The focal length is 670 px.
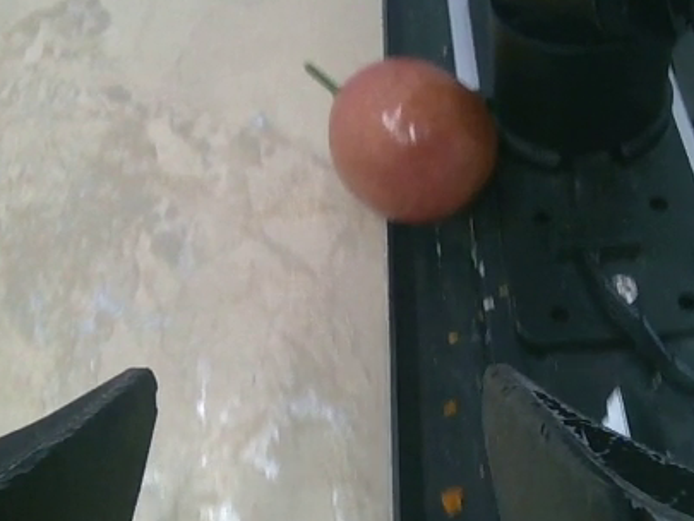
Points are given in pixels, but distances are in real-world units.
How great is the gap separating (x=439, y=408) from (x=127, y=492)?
0.401ft

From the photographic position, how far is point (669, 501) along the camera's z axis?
74 millimetres

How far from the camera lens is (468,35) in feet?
1.055

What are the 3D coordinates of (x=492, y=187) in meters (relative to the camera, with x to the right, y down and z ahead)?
(0.056, -0.028, 0.256)

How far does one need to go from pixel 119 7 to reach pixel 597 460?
0.398 metres

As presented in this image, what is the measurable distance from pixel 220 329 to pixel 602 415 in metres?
0.142

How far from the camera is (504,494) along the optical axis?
0.126 metres

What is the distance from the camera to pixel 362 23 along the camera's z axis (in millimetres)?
344

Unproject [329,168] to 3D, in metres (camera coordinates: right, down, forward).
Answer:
(-0.007, -0.040, 0.293)

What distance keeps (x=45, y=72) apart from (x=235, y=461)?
0.268m

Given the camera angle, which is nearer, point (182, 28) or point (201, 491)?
point (201, 491)

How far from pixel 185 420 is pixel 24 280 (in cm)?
11.2

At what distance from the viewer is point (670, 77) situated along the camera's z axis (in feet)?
0.827

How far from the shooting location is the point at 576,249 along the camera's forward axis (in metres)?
0.232

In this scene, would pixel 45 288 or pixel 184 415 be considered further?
pixel 45 288

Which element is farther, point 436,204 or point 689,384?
point 436,204

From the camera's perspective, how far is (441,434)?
220mm

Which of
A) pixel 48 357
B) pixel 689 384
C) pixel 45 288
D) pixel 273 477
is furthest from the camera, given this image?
pixel 45 288

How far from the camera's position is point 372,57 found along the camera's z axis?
0.328 m

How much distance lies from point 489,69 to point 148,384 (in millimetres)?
227

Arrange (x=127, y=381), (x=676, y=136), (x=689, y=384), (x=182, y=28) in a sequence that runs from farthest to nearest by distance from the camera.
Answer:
(x=182, y=28) → (x=676, y=136) → (x=689, y=384) → (x=127, y=381)

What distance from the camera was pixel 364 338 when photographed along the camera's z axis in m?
0.245

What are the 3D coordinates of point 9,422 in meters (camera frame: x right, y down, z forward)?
(-0.131, 0.063, 0.257)
